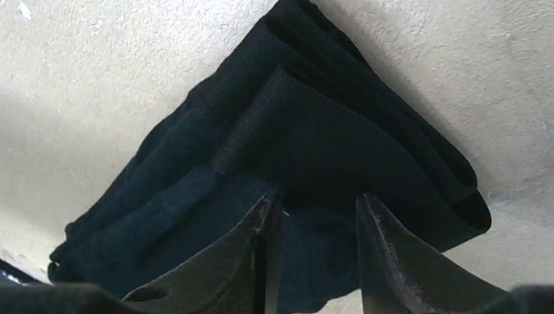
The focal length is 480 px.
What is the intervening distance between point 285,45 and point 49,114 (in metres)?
0.14

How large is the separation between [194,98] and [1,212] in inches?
8.67

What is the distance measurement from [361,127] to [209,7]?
0.06m

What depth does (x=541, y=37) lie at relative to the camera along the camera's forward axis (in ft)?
0.35

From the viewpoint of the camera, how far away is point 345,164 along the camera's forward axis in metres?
0.15

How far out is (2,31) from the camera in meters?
0.21

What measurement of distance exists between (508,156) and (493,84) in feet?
0.07

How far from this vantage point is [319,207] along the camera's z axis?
0.530ft

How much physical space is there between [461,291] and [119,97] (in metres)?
0.16

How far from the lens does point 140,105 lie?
0.639 feet

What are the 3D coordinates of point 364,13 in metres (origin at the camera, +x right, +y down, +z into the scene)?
(0.024, -0.039, 0.127)

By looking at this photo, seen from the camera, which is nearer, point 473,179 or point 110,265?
point 473,179

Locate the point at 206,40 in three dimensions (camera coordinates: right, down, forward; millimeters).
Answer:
(-23, -38, 159)

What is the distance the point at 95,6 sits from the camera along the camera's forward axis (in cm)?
17.5

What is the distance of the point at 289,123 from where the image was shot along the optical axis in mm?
146

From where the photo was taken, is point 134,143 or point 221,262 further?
point 134,143

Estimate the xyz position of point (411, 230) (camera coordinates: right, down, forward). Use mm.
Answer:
(43, 23, 149)

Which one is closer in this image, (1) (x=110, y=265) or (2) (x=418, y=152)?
(2) (x=418, y=152)

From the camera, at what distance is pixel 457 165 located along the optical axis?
13.7 centimetres

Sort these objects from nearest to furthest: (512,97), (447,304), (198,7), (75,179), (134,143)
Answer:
(447,304)
(512,97)
(198,7)
(134,143)
(75,179)

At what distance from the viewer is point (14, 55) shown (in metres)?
0.22

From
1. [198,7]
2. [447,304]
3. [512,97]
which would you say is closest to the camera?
[447,304]
